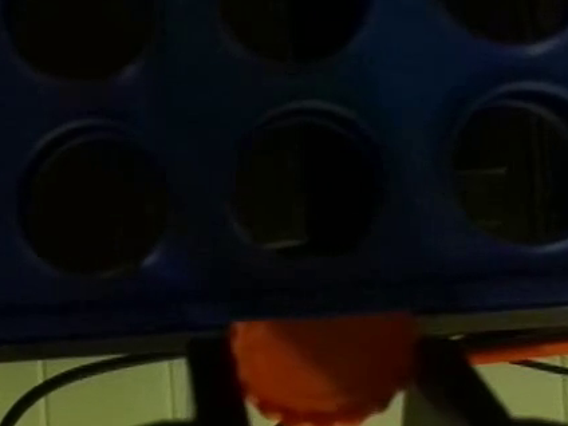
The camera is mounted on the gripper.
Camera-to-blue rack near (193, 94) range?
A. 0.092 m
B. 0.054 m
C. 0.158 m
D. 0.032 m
C. 0.158 m
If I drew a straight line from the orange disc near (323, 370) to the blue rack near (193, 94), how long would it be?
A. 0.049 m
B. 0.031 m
A. 0.049 m
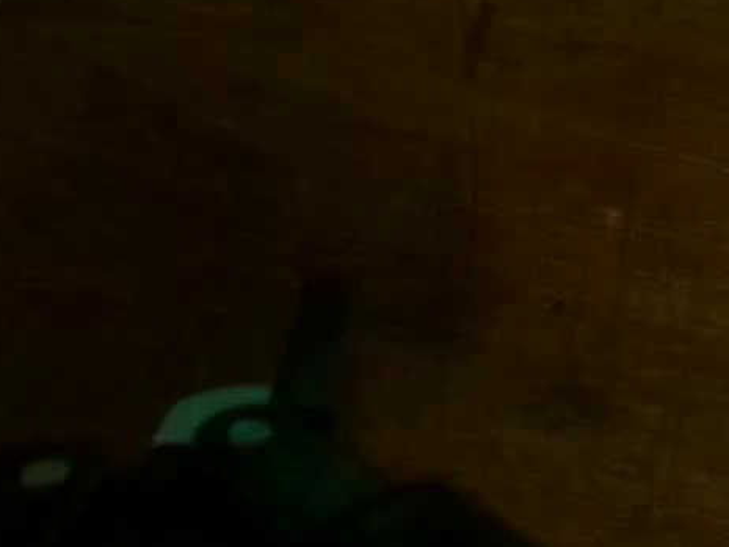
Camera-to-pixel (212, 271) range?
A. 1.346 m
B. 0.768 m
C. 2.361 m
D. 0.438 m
D. 0.438 m
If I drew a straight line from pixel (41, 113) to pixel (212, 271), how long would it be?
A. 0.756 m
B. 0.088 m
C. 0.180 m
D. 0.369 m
B. 0.088 m
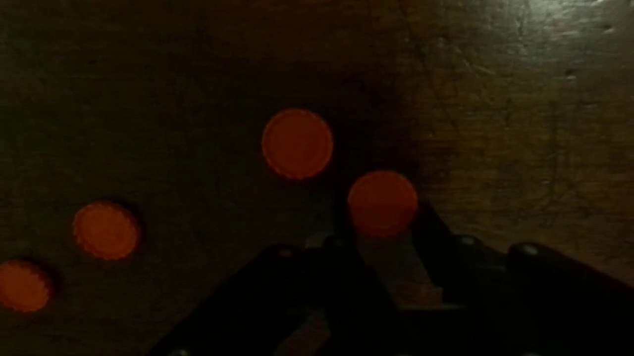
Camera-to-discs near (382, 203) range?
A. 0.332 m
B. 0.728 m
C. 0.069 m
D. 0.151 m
D. 0.151 m
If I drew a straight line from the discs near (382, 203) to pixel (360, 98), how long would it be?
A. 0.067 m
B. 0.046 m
B. 0.046 m
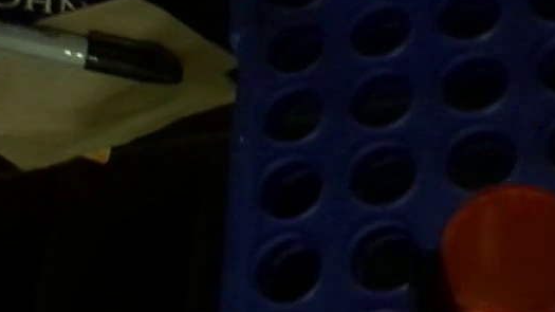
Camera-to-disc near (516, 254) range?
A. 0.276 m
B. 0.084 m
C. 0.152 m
C. 0.152 m
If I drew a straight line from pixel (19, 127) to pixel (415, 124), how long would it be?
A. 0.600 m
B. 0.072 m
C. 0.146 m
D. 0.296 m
D. 0.296 m
